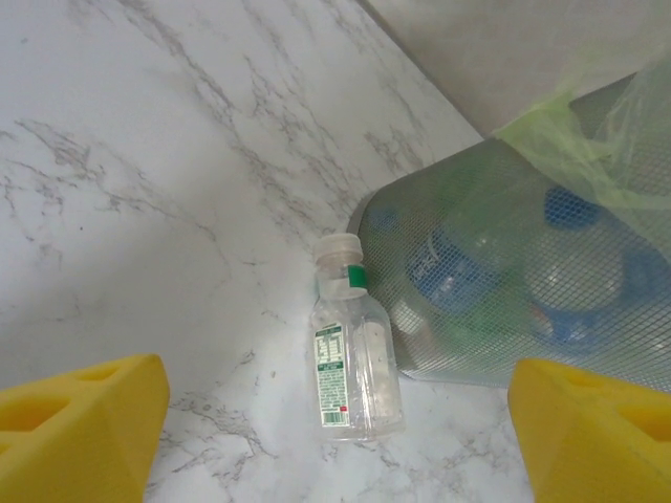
Question: Is the liner at (x=588, y=148) less than 10 cm from the camera?
Answer: no

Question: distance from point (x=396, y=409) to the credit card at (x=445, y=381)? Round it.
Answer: not in frame

Question: Could you estimate how far point (x=185, y=348) is from the camera? Round it.
Answer: 27 cm

